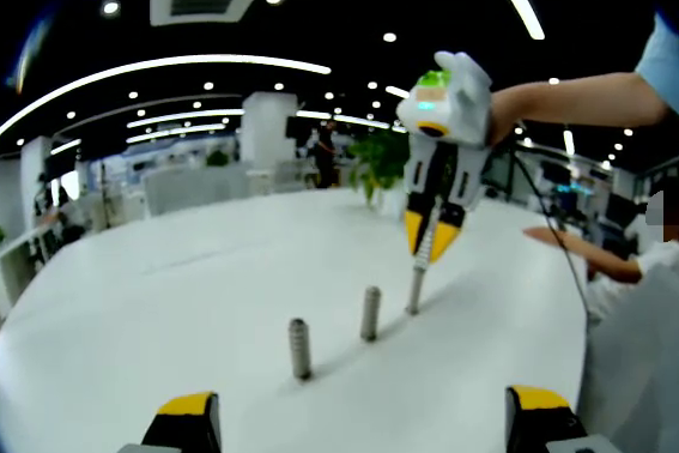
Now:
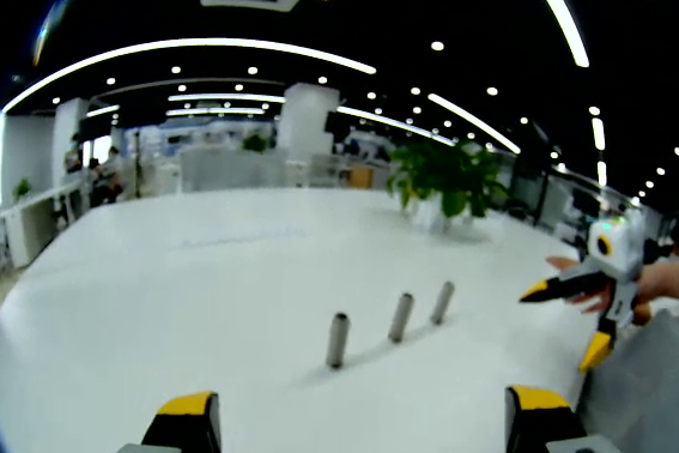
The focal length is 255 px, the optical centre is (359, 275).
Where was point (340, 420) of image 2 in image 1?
[315, 433]
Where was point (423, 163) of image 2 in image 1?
[382, 152]
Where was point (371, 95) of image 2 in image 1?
[329, 95]
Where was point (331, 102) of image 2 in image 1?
[289, 107]
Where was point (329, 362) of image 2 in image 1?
[297, 374]
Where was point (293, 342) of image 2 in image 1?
[261, 355]
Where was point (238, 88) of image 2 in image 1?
[197, 105]
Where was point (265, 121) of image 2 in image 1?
[226, 136]
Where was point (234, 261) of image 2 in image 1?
[198, 280]
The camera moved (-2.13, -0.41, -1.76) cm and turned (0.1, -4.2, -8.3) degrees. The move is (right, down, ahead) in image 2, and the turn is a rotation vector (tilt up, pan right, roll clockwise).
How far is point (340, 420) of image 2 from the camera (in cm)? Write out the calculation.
In image 1: (315, 433)
Lens distortion: too large to triangulate
Depth by eye ≈ 17.7 cm
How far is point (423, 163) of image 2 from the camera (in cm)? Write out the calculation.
In image 1: (382, 152)
Lens distortion: too large to triangulate
Depth by eye ≈ 66.3 cm
